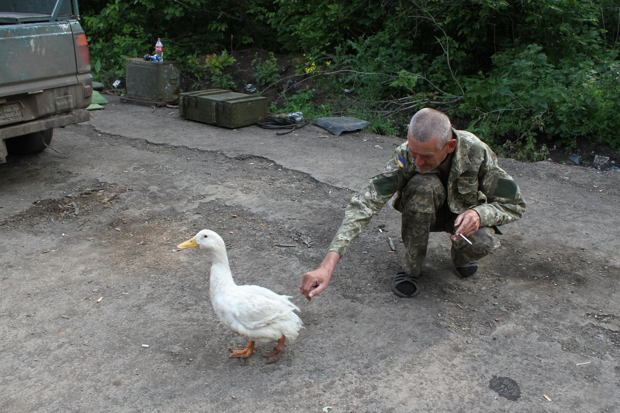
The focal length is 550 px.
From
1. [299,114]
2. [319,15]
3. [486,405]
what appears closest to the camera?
[486,405]

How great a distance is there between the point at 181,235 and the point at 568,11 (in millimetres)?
6508

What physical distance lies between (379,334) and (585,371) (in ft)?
3.45

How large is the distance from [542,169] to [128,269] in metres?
4.35

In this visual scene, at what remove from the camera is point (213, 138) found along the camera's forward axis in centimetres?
698

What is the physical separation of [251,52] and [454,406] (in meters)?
9.25

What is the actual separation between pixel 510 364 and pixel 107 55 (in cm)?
1011

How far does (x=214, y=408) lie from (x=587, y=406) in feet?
5.62

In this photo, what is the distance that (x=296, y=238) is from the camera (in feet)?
13.9

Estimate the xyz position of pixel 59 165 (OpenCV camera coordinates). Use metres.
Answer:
(-2.64, -0.43, 5.91)

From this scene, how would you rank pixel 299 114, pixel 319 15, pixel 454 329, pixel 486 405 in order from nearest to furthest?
pixel 486 405
pixel 454 329
pixel 299 114
pixel 319 15

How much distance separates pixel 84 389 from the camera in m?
2.68

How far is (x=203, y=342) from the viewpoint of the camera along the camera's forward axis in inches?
119

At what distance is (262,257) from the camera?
155 inches

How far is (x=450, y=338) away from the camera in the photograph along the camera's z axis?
3.03m

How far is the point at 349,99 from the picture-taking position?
328 inches

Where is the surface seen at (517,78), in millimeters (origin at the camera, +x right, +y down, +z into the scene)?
(2673, -1658, 7034)

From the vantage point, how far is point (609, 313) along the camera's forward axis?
3237 millimetres

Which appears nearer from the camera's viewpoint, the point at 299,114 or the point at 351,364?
the point at 351,364

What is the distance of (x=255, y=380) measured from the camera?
2.73 metres

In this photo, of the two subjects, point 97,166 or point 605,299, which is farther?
point 97,166

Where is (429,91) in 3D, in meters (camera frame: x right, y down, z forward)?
(1.80, -1.74, 8.24)
